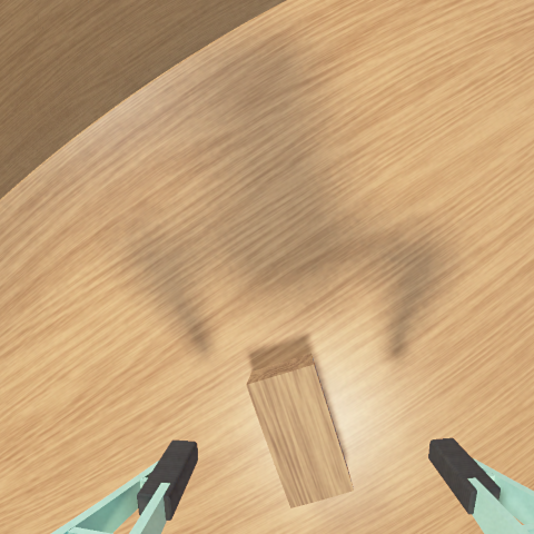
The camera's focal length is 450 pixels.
[INFO] pixel (418, 488) gripper-relative location: right by 2.2in, down by 2.0in, forward by 2.4in
[INFO] gripper-frame vertical shift to pixel (265, 477): down by 1.6in
[INFO] alignment offset from the tool axis to pixel (61, 186): left by 4.8in, up by 4.0in
[INFO] the block at (299, 431) separation from fingertips: 1.5in
